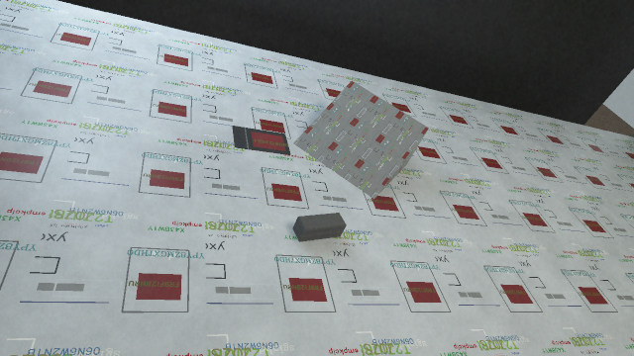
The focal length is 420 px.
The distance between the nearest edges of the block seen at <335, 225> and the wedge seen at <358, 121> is 10.1 cm.
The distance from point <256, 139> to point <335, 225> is 20.3 cm.
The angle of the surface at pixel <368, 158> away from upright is 60 degrees.
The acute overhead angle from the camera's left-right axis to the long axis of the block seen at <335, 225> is 25 degrees.
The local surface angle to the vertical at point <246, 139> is 90 degrees.
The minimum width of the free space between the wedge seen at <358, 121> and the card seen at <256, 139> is 0.9 cm.
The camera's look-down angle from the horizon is 37 degrees.
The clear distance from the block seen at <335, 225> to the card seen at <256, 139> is 14.2 cm.
